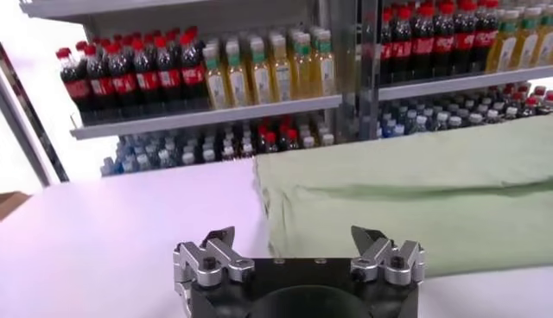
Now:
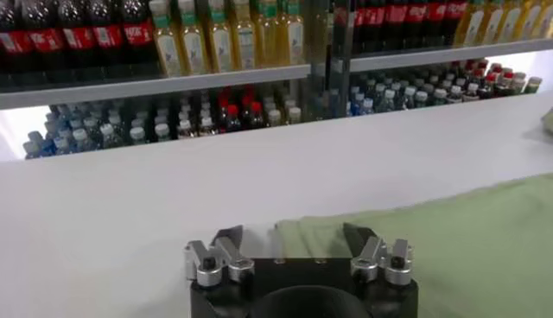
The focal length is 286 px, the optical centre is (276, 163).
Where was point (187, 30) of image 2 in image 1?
[233, 70]
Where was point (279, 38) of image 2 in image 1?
[312, 73]
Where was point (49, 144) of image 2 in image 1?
[118, 167]
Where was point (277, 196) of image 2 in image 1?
[299, 203]
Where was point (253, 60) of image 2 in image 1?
[289, 92]
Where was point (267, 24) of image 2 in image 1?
[301, 61]
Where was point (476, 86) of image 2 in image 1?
[515, 110]
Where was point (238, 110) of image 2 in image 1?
[276, 137]
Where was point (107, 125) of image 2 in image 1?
[164, 151]
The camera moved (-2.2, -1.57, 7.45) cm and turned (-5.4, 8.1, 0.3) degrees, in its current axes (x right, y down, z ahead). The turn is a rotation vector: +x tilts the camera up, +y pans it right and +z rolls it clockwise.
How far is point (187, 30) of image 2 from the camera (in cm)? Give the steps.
In image 1: (233, 70)
Lens distortion: small
Without the rotation = (233, 70) rotated by (5.4, -8.1, -0.3) degrees = (187, 36)
Shift in y = 36 - 30 = 6 px, too small to triangulate
Estimated depth ≈ 76.5 cm
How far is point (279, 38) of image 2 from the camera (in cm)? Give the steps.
In image 1: (312, 73)
Lens distortion: small
Without the rotation = (312, 73) rotated by (5.4, -8.1, -0.3) degrees = (271, 43)
Shift in x = 271 - 279 = -8 px, too small to triangulate
Estimated depth ≈ 83.3 cm
